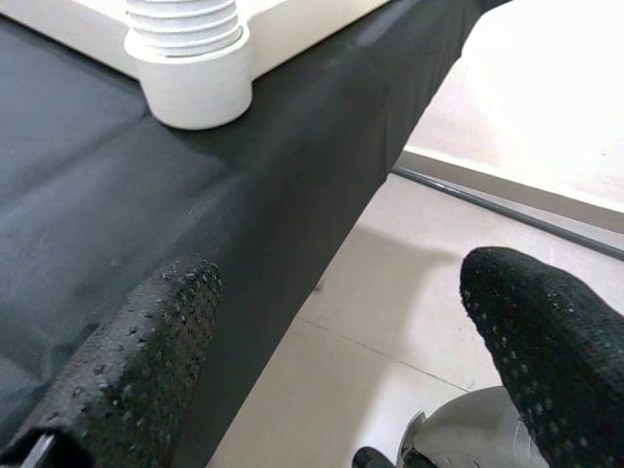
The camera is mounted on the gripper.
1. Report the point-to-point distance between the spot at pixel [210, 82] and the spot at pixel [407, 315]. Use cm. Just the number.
84.6
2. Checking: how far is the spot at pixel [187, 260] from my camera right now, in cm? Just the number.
9.2
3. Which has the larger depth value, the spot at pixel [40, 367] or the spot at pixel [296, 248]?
spot at pixel [296, 248]
